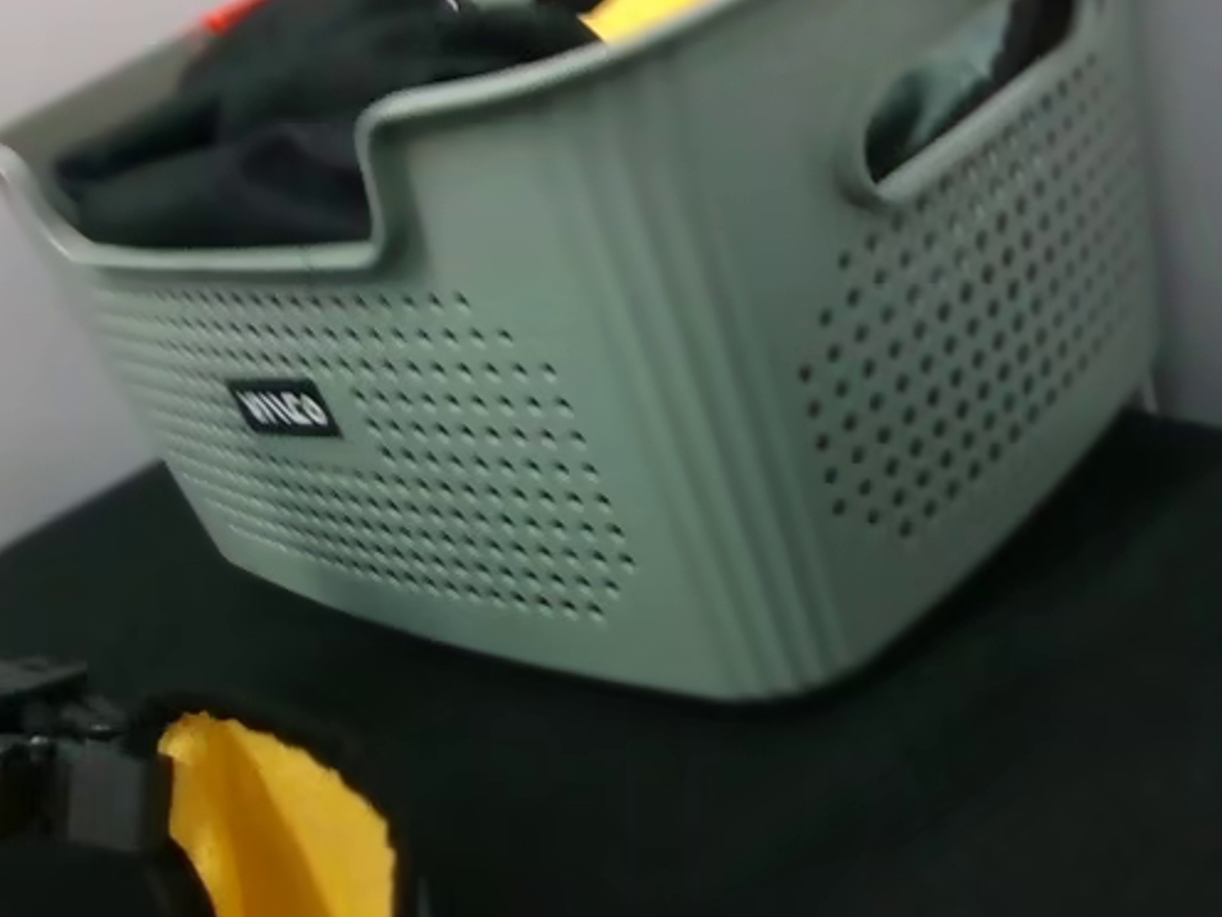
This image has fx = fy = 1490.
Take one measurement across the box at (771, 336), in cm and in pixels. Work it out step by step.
Actual size: about 35.8 cm
Endpoints: (143, 415), (1155, 289)
Size in pixels = sqrt((1155 - 143)^2 + (415 - 289)^2) = 1020 px
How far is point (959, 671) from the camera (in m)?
0.43
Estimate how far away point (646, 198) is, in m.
0.35
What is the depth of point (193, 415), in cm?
53.1
